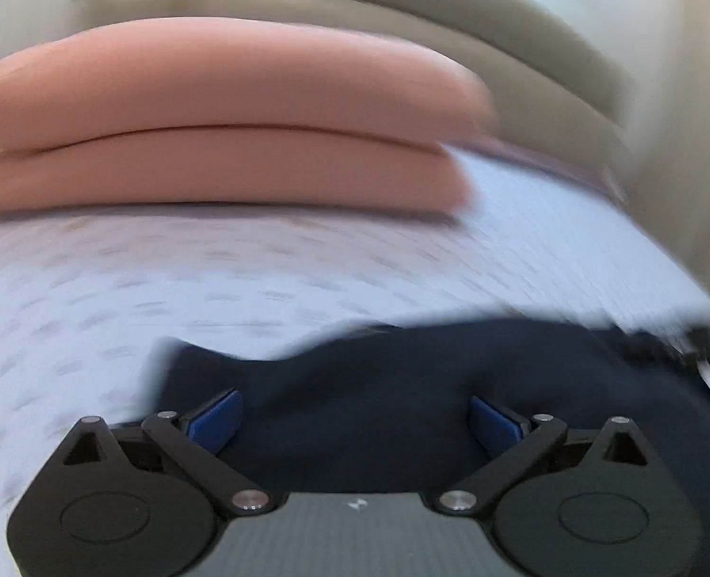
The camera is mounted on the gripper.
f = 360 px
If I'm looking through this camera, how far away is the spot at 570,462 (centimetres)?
Estimated at 7.9 cm.
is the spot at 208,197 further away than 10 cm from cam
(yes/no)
yes
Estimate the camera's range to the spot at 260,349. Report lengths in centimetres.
Roughly 18.9 cm.
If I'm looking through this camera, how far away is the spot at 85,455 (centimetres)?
Looks like 6.9 cm.
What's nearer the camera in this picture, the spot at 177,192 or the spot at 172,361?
The spot at 172,361 is closest.
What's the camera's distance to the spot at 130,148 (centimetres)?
That's 25.8 cm.
